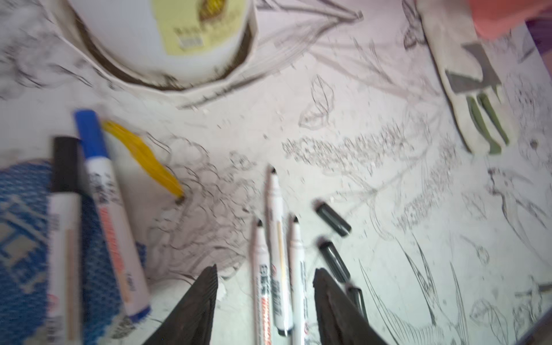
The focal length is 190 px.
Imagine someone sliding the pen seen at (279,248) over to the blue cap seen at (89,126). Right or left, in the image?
Left
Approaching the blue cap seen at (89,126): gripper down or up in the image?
Up
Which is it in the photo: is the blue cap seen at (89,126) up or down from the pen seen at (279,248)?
Up
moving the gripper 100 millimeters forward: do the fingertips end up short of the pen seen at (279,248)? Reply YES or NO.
NO
